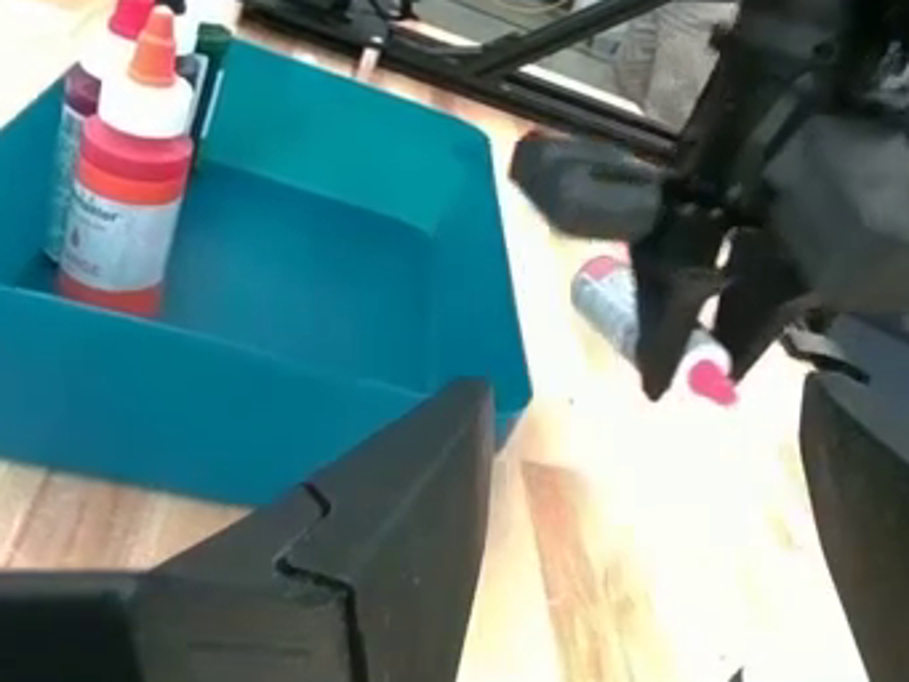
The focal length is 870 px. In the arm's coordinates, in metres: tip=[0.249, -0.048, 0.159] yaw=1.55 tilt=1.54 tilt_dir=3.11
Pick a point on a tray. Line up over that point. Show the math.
Tray: pixel (198, 355)
Going straight down, the gripper lands: below the image
Offset right in the image ≈ -0.085 m
Offset up in the image ≈ 0.120 m
Image right, in the arm's axes = (cos(yaw), sin(yaw)) = (cos(1.55), sin(1.55)) = (0.021, 1.000)
Image up, in the arm's axes = (-sin(yaw), cos(yaw)) = (-1.000, 0.021)
Move = offset right × image right + offset up × image up = -0.085 × (0.021, 1.000) + 0.120 × (-1.000, 0.021) = (-0.122, -0.082) m
Goal = tip + move = (0.249, -0.048) + (-0.122, -0.082) = (0.127, -0.130) m
Length of the move = √((-0.122)² + (-0.082)²) = 0.147 m
Lined up to begin with (within 0.02 m)? 0.147 ≥ 0.02, so no
